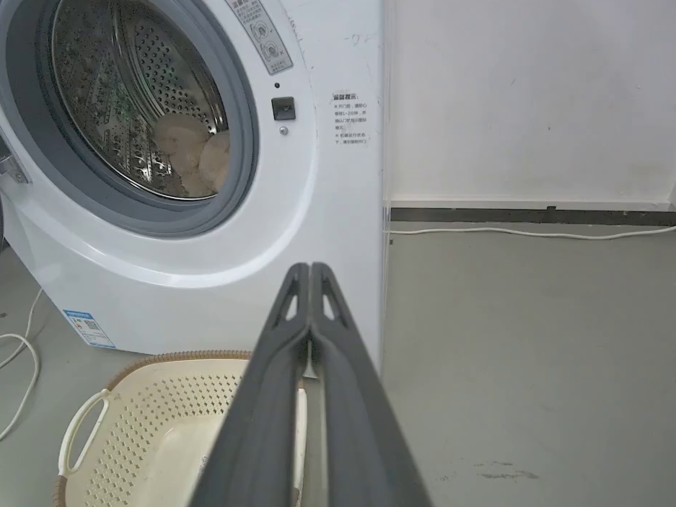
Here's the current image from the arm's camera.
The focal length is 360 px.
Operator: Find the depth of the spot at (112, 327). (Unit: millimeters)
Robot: Roughly 627 mm.
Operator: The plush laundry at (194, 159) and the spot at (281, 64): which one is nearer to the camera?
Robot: Should be the spot at (281, 64).
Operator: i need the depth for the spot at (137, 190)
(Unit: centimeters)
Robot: Its depth is about 53.5 cm.
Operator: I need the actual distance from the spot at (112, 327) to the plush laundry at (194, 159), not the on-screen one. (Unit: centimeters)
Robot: 35.7 cm or so.
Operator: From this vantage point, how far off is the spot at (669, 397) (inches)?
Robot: The camera is 23.2 in from the spot at (669, 397).
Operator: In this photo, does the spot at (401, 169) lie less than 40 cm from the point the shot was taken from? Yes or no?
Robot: no
